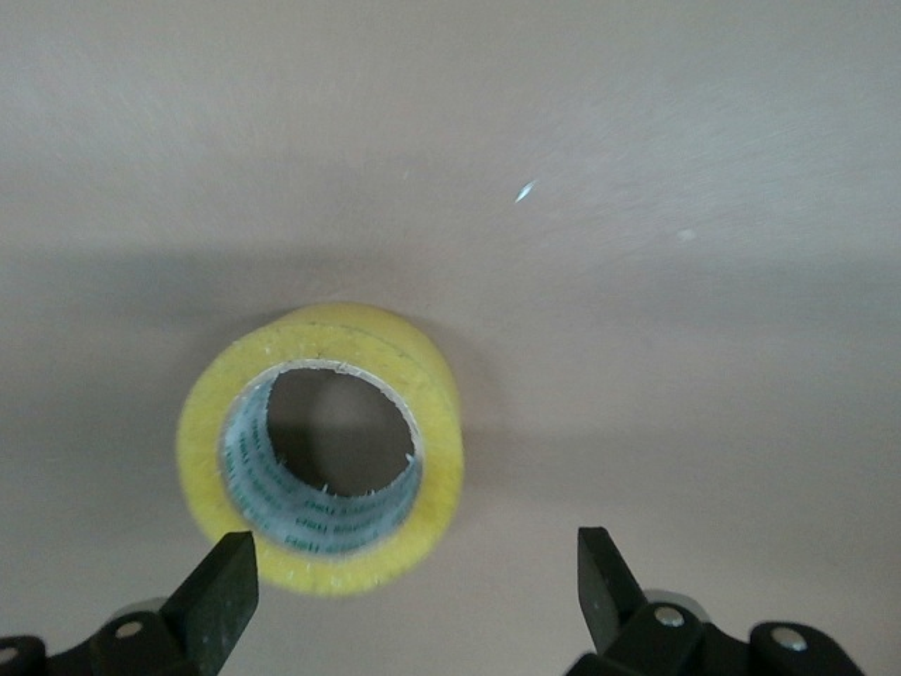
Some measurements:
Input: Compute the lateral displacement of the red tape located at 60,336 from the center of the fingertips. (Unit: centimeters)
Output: I can't find the red tape in this picture.
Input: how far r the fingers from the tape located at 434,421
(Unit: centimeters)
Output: 3.7 centimeters.
